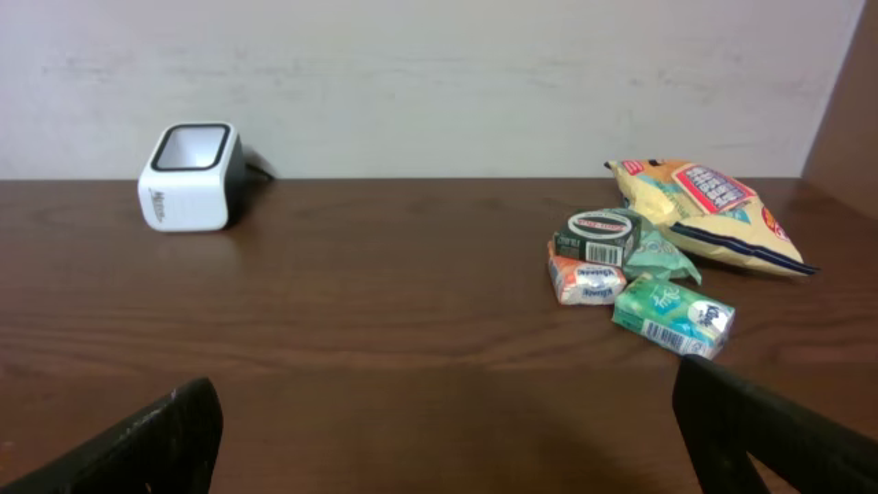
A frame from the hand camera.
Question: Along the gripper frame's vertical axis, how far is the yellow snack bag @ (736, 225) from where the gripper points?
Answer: Down 7.6 cm

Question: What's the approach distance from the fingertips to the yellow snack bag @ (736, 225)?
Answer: 29.3 cm

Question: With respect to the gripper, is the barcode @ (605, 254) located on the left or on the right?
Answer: Right

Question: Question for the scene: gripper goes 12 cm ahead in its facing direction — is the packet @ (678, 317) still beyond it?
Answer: Yes

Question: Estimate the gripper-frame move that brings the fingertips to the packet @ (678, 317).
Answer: Right 17.9 cm, down 11.4 cm, forward 20.5 cm

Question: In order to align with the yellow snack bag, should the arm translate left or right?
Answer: Right

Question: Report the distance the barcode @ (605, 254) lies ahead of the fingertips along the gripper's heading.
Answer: 27.6 cm

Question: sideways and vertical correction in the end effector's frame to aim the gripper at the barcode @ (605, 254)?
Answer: Right 14.6 cm, down 9.6 cm

